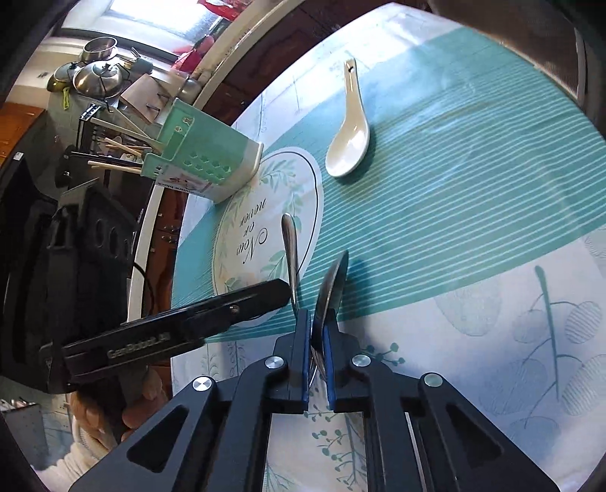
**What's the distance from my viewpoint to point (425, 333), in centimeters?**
8.7 centimeters.

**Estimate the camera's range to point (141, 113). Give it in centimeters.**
69.4 centimeters.

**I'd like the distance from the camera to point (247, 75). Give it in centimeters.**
58.5 centimeters.

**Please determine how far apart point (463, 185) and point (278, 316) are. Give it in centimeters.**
14.4 centimeters.

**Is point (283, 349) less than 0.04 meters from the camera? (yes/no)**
No.

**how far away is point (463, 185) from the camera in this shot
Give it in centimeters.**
8.7 centimeters.

